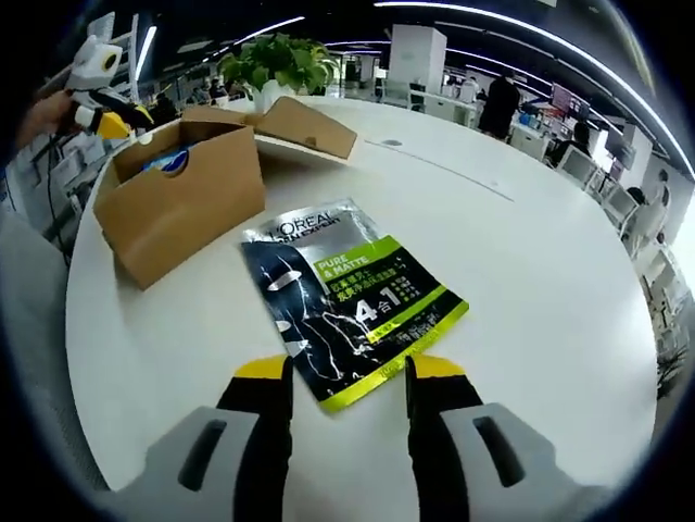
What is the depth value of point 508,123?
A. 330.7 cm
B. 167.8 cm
B
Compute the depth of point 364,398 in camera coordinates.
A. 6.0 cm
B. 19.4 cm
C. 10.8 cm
C
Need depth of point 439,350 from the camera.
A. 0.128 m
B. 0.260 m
A
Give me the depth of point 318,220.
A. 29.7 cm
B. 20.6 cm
B
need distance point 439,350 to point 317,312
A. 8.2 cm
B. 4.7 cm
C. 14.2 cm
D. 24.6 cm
A
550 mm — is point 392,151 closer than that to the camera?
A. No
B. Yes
B
